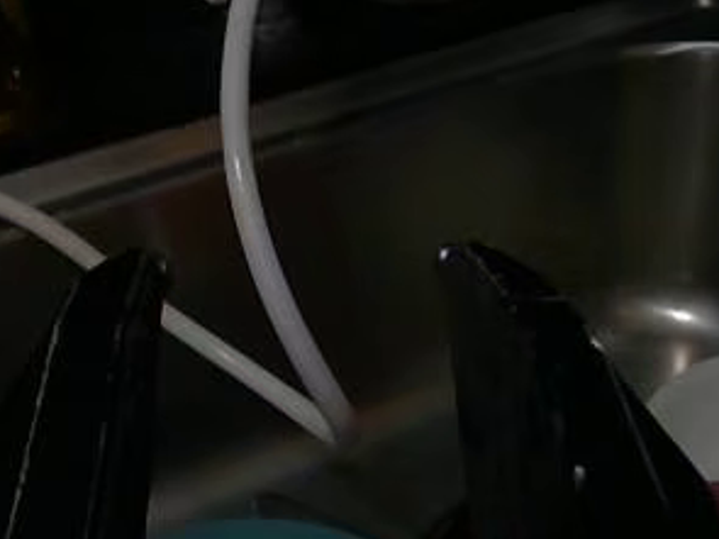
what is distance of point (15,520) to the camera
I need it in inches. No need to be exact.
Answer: 3 in
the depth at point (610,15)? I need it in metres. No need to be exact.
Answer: 0.57 m
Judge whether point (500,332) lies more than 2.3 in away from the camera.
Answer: yes
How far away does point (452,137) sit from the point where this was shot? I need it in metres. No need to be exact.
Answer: 0.52 m
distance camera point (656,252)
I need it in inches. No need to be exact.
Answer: 24 in
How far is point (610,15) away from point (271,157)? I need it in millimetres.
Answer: 222 mm
